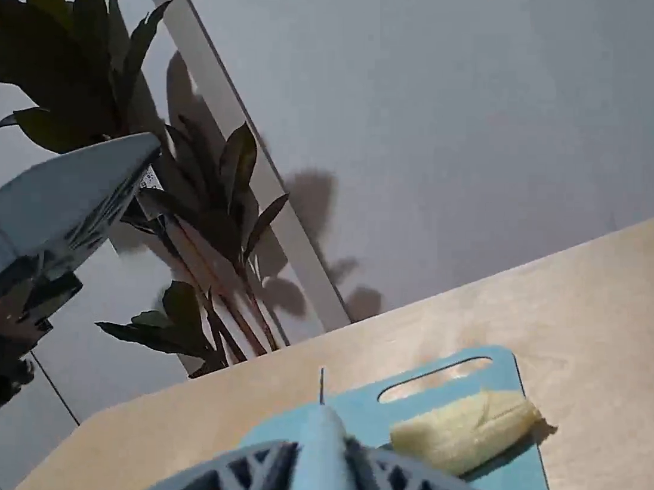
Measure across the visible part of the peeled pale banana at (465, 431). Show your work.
Actual size ≈ 3.3 cm
Endpoints: (454, 401), (479, 465)
Size in the image = √((479 - 454)² + (465 - 401)²) = 69 px
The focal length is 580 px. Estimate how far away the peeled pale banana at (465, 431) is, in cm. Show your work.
Depth = focal length × actual size / size in the image = 580 × 3.3 / 69 = 27.7 cm
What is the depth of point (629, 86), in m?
1.181
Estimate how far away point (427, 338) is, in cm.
41.1
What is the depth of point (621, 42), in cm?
115.4
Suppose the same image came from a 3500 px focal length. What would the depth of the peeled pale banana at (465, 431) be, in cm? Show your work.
Depth = focal length × actual size / size in the image = 3500 × 3.3 / 69 = 167.4 cm
